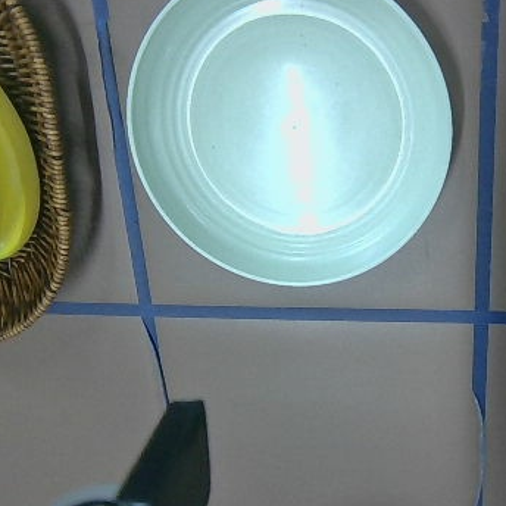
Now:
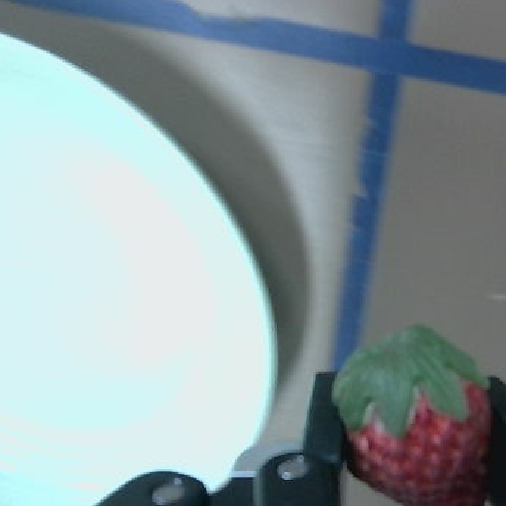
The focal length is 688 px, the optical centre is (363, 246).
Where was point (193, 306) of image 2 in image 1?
[397, 114]
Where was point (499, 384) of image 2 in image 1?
on the gripper
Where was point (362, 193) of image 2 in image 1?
[485, 19]
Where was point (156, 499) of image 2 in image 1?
on the gripper
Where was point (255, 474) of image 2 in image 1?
on the gripper
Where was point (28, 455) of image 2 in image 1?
[299, 249]
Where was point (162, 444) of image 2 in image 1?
[386, 217]
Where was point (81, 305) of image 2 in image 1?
[327, 133]
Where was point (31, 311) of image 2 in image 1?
[296, 145]
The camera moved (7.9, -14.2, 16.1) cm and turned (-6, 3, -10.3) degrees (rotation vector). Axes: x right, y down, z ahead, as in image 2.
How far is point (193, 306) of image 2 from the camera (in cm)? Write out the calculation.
In image 1: (397, 114)
Lens distortion: small
With the camera's turn undone = (397, 114) rotated by (6, -3, 10.3) degrees = (392, 43)
Parallax in y = 43 - 306 = -263 px
Pixels from centre = 43 - 246 = -203 px
Depth = (focal length · move down - pixels from centre · move ahead) / parallax = (688 · (-14.2) - (-203) · 16.1) / (-263) = (-9769.6 - (-3268.3)) / (-263) = -6501.3 / (-263) = 24.7 cm
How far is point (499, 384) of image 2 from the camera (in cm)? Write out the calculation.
In image 1: it moves with the camera, so can't triangulate
Estimated depth ≈ 14.7 cm
